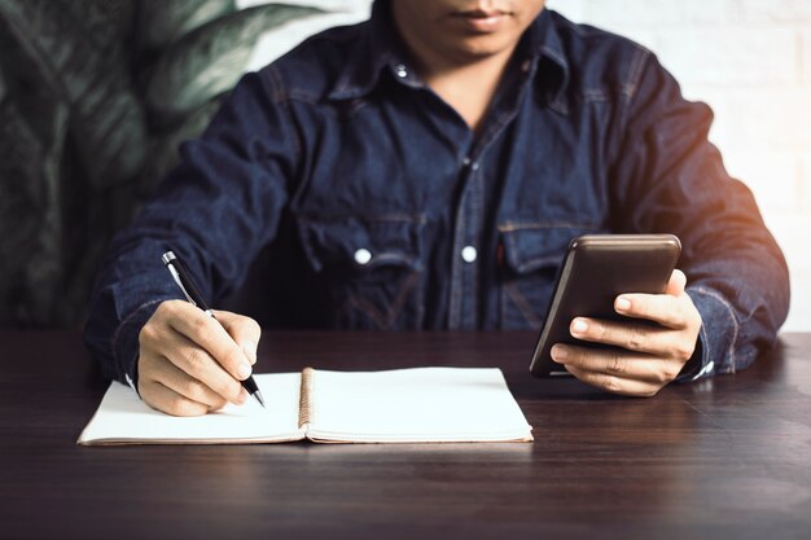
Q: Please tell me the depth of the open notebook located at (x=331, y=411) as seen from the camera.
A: 1.25 m
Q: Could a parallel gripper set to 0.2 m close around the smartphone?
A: yes
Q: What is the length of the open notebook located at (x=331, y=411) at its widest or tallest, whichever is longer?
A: 0.33 m
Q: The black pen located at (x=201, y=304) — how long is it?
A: 0.15 m
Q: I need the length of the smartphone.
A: 0.15 m
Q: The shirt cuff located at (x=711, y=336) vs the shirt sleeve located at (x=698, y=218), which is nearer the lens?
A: the shirt cuff
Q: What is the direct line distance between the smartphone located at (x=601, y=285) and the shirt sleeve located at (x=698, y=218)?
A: 0.46 m
